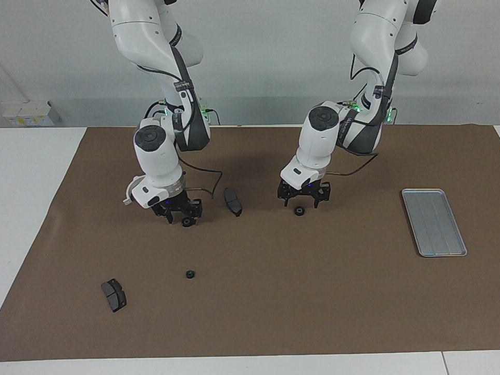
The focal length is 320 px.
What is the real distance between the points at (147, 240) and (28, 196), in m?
0.446
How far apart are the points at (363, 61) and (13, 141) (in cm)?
125.1
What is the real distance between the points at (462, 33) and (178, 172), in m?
1.623
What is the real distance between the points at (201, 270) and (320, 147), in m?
0.483
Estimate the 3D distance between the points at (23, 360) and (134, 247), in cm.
34.8
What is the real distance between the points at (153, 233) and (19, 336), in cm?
38.9
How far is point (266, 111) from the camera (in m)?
2.006
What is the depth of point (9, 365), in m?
0.758
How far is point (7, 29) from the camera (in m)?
1.498
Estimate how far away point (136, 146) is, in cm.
70.8
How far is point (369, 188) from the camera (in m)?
1.082
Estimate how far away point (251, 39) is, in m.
1.616
